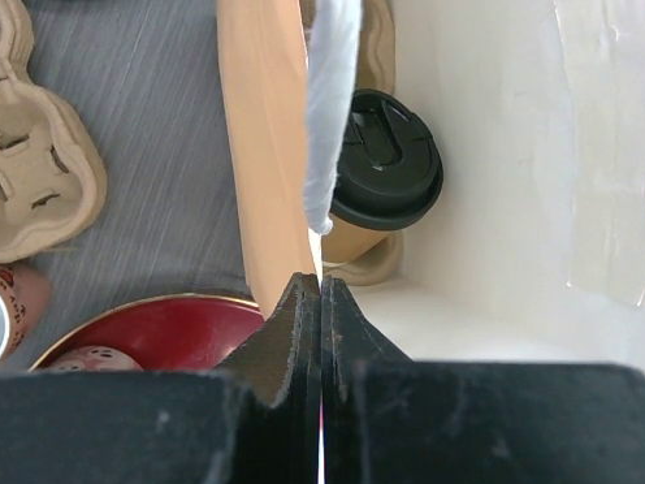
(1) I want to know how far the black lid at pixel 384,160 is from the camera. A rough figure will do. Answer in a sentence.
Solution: It's roughly 12 inches from the lens.
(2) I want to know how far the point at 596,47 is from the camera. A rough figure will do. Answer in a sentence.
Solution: It's roughly 8 inches from the lens.
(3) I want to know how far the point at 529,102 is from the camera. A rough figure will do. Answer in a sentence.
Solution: It's roughly 10 inches from the lens.
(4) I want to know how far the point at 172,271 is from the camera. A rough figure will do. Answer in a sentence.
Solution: It's roughly 16 inches from the lens.
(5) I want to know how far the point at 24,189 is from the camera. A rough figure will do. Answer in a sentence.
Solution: It's roughly 14 inches from the lens.
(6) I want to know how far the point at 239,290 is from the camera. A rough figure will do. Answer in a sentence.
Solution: It's roughly 16 inches from the lens.
